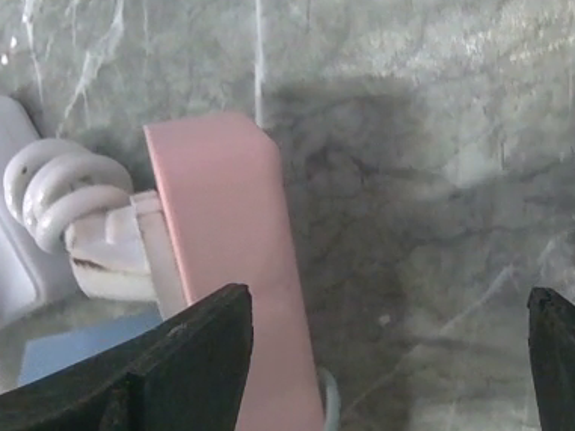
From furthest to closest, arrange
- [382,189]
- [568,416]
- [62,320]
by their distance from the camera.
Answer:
[62,320] > [382,189] > [568,416]

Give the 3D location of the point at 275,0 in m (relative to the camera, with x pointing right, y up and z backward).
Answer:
(-0.003, 0.059, -0.183)

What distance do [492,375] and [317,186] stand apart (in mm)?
75

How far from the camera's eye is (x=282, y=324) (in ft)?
0.553

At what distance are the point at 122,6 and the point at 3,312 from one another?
12.8cm

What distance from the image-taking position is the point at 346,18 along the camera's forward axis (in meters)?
0.171

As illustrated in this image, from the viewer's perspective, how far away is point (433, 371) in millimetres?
191

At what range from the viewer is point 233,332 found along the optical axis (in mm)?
135

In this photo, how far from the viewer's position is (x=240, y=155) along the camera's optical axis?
6.04 inches

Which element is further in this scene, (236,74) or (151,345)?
(236,74)

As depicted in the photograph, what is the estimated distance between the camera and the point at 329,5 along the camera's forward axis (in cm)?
17.3

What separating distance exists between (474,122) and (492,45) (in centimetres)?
1.9

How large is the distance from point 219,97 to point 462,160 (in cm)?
8.2

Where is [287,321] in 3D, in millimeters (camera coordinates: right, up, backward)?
(1, -27, -169)

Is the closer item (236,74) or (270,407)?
(270,407)

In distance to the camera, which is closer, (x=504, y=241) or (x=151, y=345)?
(x=151, y=345)

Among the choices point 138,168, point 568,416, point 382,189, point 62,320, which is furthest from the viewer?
point 62,320

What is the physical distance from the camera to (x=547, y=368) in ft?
0.394

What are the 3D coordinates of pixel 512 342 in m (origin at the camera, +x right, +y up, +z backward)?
(0.061, -0.035, -0.170)

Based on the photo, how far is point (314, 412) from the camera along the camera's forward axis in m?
0.179

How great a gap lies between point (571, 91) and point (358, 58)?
57 mm

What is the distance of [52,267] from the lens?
0.841 feet

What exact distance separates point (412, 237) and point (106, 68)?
0.408ft
